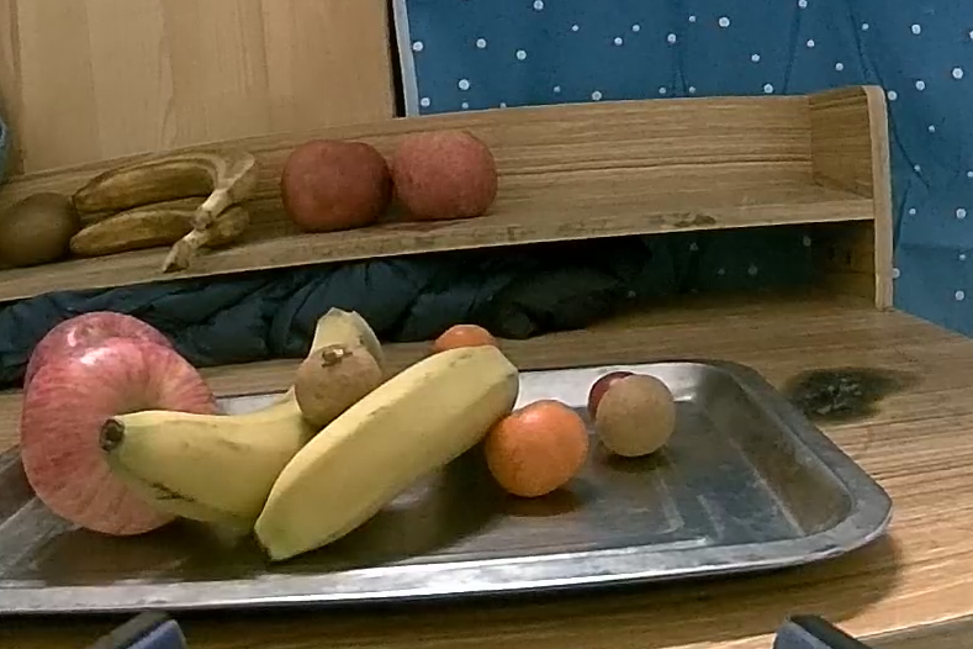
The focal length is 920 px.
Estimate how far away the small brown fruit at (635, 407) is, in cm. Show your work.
Actual span ≈ 2.8 cm
Edges: (635, 374), (635, 457)
Span in pixels = 457 − 374 = 83 px
Distance = focal length × actual span / span in pixels = 920 × 2.8 / 83 = 31.0 cm
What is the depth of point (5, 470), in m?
0.323
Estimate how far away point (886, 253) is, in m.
0.521
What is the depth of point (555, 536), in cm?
26.0
